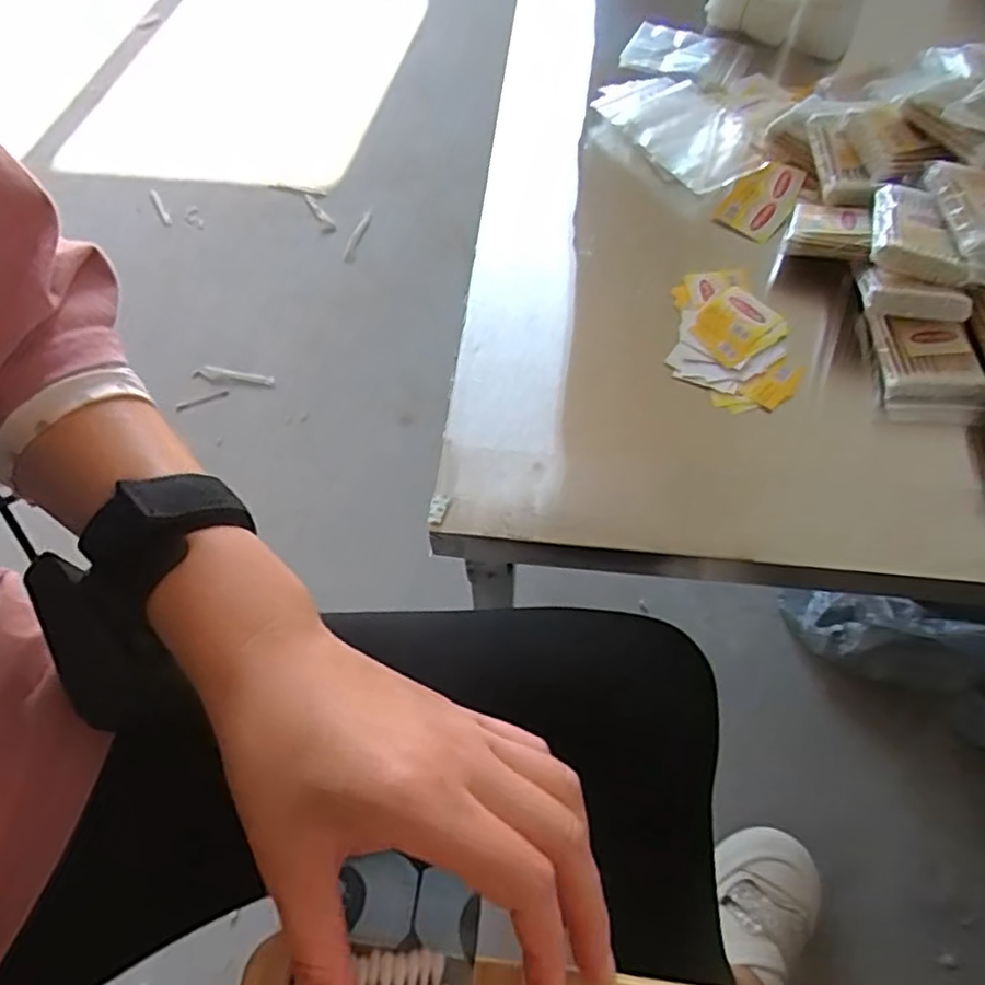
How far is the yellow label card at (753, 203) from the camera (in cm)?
50.9
